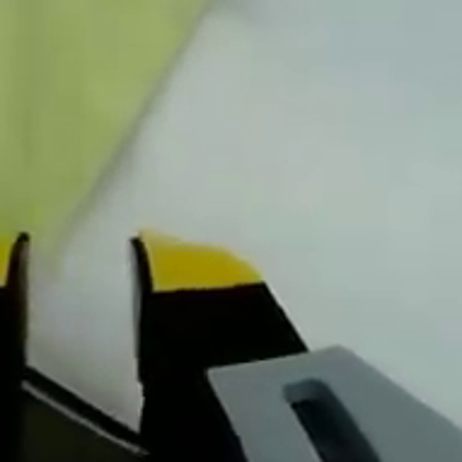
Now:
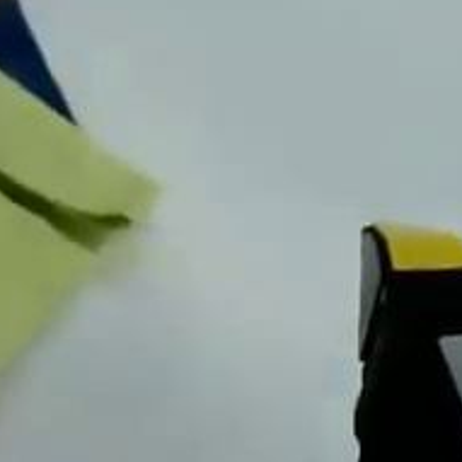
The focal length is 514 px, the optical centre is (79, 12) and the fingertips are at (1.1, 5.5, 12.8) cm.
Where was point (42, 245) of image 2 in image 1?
out of view
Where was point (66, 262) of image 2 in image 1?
out of view
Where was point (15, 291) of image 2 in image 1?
[144, 22]
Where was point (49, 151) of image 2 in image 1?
out of view
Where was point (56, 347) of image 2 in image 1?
[195, 63]
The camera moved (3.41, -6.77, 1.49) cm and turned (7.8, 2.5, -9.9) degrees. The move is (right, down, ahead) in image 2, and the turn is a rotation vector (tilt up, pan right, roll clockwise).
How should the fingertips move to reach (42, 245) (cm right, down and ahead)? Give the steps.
Same point in image 1: out of view, so can't triangulate
Depth by eye ≈ 17.3 cm
Right of the camera ≈ -1.3 cm
Down from the camera ≈ 8.5 cm
From the fingertips = (right, down, depth) − fingertips = (-1.3, 8.5, 17.3) − (1.1, 5.5, 12.8) = (-2.4, 3.0, 4.5) cm
Between the fingers? no
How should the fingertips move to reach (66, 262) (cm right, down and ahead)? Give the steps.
Same point in image 1: out of view, so can't triangulate
Depth by eye ≈ 16.9 cm
Right of the camera ≈ -0.5 cm
Down from the camera ≈ 9.0 cm
From the fingertips = (right, down, depth) − fingertips = (-0.5, 9.0, 16.9) − (1.1, 5.5, 12.8) = (-1.6, 3.5, 4.1) cm
Between the fingers? no
